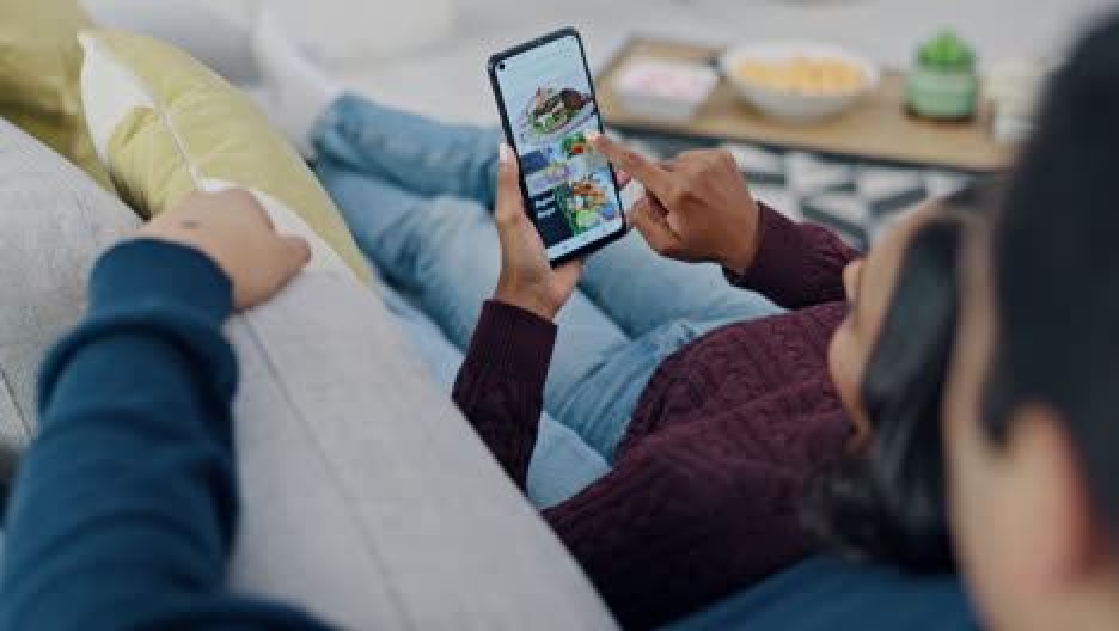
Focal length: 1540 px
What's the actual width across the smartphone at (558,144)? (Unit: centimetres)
7.1 centimetres wide.
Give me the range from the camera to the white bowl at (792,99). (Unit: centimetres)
Estimated at 188.3 centimetres.
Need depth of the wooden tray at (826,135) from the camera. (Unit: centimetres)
Its depth is about 189.7 centimetres.
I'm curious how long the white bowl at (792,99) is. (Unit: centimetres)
Probably 18.6 centimetres.
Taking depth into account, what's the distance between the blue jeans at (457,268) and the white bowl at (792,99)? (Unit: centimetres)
About 62.1 centimetres apart.
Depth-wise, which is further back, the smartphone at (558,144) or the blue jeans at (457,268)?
The blue jeans is further away.
